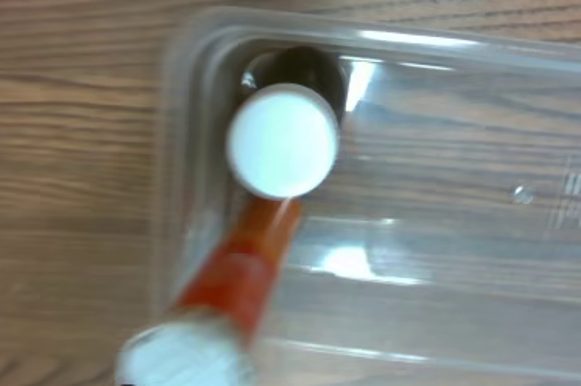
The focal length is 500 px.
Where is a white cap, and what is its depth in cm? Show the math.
Location: (282, 139)
Opposite edges: (282, 84), (282, 198)
Apparent span = 198 - 84 = 114 px
True span ≈ 3.0 cm
Depth = focal length * true span / apparent span = 500 * 3.0 / 114 = 13.2 cm
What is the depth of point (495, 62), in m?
0.232
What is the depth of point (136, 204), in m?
0.261
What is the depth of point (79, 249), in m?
0.271
